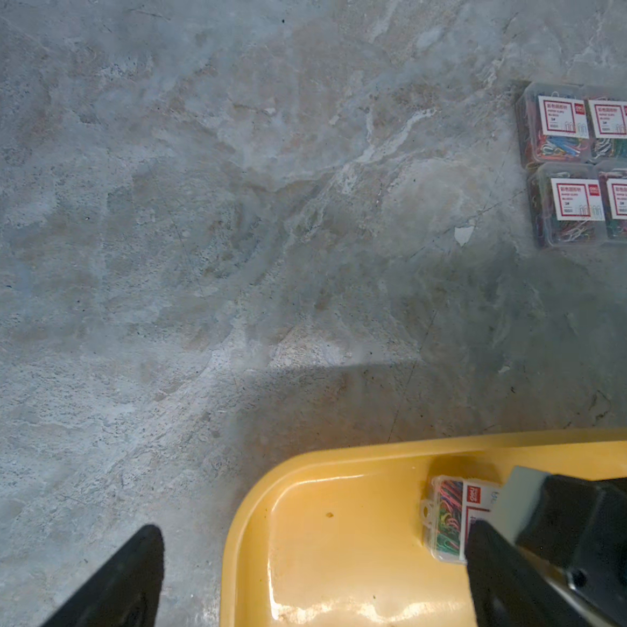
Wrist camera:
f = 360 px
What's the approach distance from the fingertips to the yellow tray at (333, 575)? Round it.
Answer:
8 centimetres
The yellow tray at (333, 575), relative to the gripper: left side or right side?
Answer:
Right
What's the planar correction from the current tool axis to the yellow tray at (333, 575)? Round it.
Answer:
Right 1 centimetre and down 16 centimetres
